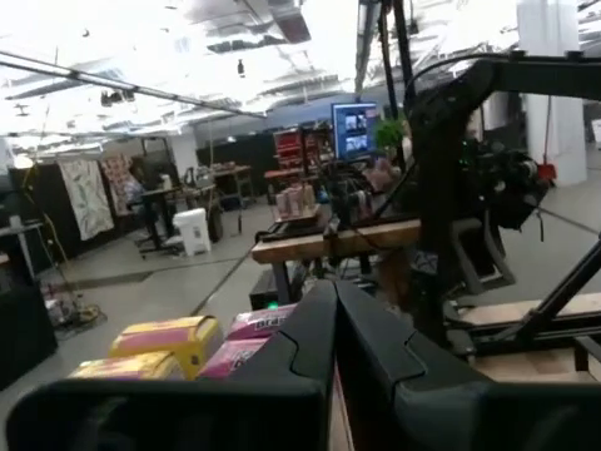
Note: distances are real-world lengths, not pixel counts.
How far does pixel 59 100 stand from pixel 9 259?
248.7 centimetres

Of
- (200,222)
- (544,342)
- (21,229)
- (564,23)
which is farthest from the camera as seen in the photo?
(200,222)

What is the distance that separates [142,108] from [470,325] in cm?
552.4

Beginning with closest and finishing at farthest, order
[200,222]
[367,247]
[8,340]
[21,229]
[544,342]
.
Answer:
1. [544,342]
2. [367,247]
3. [8,340]
4. [21,229]
5. [200,222]

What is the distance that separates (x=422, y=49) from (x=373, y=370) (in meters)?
5.531

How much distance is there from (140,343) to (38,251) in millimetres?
4242

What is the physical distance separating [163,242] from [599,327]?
540.3cm

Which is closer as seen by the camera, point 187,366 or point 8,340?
point 187,366

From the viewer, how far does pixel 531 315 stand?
0.652 m

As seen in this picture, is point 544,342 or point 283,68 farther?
point 283,68

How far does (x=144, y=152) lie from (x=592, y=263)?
551.1 centimetres

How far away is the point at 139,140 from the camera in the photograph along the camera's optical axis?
5.492 meters

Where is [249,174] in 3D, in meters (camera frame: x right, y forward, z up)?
(-0.701, 5.612, 0.699)

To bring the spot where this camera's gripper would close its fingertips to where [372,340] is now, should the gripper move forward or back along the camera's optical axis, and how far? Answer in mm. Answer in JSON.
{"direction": "back", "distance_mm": 38}

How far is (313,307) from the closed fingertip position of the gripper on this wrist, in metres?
0.026

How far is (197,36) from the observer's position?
5.037 meters

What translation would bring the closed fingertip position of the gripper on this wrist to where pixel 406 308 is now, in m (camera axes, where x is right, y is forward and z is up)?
(0.170, 0.581, -0.122)

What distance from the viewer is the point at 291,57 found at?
5.193 meters

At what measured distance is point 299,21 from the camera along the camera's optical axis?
4.763m

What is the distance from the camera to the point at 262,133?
17.950 ft

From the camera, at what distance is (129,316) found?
3418 millimetres

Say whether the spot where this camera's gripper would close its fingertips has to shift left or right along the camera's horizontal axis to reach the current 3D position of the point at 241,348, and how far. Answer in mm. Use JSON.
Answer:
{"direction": "left", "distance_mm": 47}

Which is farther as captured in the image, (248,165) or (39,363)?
(248,165)

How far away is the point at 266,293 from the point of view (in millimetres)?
2139

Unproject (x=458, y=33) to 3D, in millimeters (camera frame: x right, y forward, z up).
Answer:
(1889, 4818, 2294)

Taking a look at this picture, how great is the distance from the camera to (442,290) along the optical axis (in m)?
0.630

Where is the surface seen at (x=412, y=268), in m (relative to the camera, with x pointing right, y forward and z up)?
(0.181, 0.656, -0.070)
